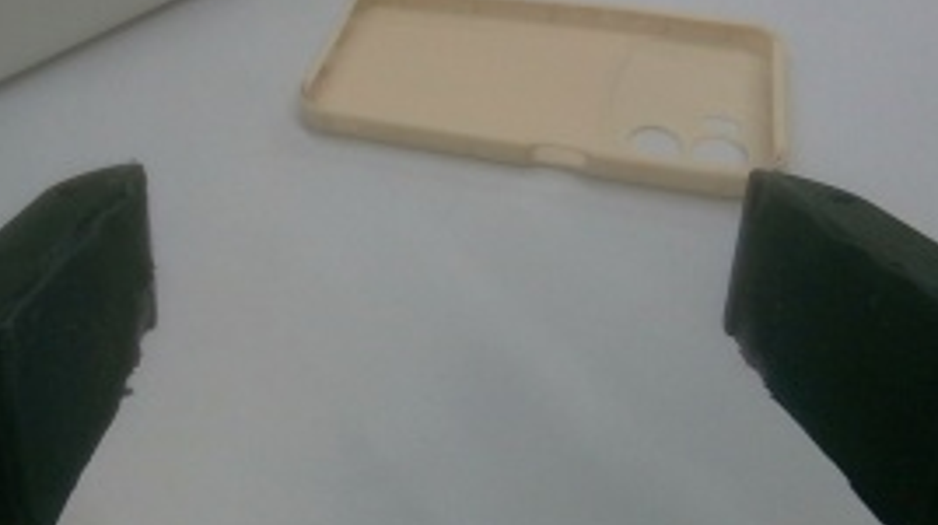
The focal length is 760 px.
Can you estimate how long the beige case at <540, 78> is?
I make the beige case at <540, 78> about 170 mm.
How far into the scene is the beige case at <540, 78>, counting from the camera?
The depth is 289 mm.
